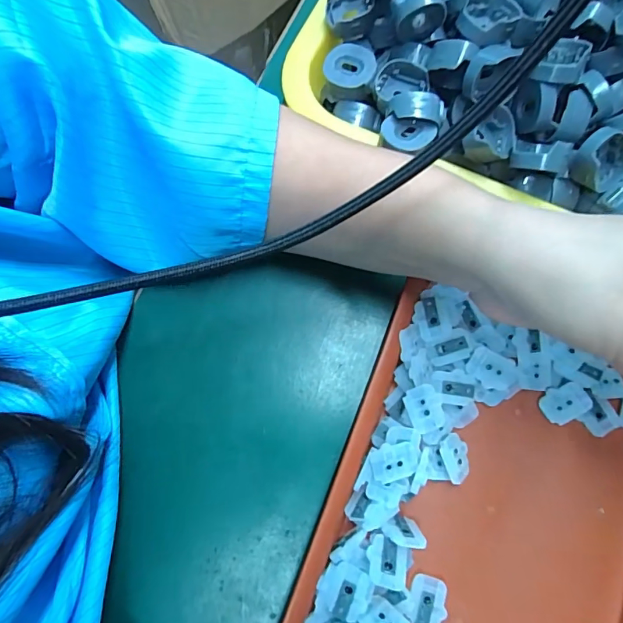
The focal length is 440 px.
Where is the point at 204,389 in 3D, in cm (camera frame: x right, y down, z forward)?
(-5.8, 4.2, 23.5)

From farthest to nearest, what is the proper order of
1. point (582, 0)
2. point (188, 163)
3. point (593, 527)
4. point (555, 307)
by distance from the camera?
point (593, 527), point (188, 163), point (555, 307), point (582, 0)

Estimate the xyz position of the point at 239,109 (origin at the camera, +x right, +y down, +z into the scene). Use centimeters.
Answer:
(-3.2, -9.0, 19.4)

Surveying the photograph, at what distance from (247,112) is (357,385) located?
0.471 ft

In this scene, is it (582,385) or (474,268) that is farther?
(582,385)

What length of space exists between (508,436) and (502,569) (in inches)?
2.48

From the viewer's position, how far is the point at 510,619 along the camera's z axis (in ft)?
0.680

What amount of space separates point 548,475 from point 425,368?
0.082 m

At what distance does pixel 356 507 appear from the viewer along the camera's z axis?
0.202 meters

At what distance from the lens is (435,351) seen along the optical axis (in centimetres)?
22.1

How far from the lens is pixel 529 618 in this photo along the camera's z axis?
206 millimetres

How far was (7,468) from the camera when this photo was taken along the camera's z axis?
0.169 m

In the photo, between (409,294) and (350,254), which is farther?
(409,294)

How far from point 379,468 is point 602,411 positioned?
4.65 inches

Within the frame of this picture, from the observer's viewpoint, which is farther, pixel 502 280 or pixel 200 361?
pixel 200 361

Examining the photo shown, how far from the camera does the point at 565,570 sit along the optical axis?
20.9 cm

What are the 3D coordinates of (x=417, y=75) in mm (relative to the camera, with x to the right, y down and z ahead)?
(56, -125, 231)

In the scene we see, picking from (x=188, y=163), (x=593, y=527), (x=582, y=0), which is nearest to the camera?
(x=582, y=0)

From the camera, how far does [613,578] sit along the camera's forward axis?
0.205 m

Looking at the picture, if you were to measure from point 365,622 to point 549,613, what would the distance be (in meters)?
0.090

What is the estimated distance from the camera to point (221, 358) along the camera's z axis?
238mm

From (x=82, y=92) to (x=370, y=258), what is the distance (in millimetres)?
146

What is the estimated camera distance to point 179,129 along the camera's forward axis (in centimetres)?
18.5
